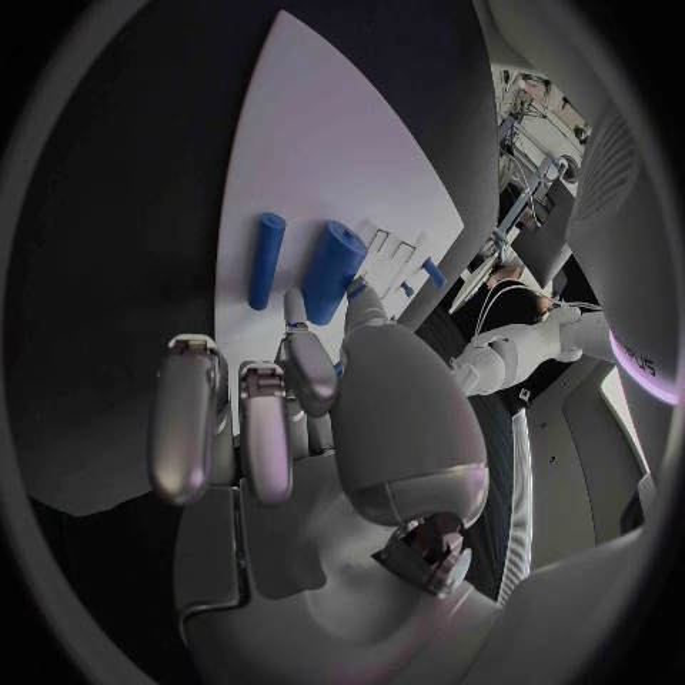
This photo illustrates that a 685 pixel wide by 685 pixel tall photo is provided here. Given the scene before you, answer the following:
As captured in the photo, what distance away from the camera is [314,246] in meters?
0.135

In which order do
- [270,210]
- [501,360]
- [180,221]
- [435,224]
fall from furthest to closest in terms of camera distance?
[501,360] → [435,224] → [270,210] → [180,221]

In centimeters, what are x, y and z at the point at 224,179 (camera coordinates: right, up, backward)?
(-5.4, 6.3, -7.1)

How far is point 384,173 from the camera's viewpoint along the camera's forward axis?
0.123m

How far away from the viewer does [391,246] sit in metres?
0.171

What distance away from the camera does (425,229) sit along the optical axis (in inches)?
8.66

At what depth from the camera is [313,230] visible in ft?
0.406

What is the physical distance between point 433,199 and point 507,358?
1.104 ft

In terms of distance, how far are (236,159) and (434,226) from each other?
251mm

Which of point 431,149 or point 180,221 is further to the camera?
point 431,149

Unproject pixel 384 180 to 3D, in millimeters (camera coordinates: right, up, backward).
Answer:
(37, 101, -128)

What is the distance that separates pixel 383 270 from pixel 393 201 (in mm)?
57

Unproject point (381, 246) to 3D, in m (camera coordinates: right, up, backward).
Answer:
(0.041, 0.070, -0.164)

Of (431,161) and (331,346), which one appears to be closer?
(431,161)

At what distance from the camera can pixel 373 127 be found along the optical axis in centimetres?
9.1

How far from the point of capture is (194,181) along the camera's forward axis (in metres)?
0.062

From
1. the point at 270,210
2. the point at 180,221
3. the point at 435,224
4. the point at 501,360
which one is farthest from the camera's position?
the point at 501,360

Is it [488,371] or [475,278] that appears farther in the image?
[475,278]

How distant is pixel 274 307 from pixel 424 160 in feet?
0.564

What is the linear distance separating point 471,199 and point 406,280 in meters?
0.179

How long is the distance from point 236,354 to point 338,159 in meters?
0.148

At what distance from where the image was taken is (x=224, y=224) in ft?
0.271

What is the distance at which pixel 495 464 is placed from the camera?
1309mm
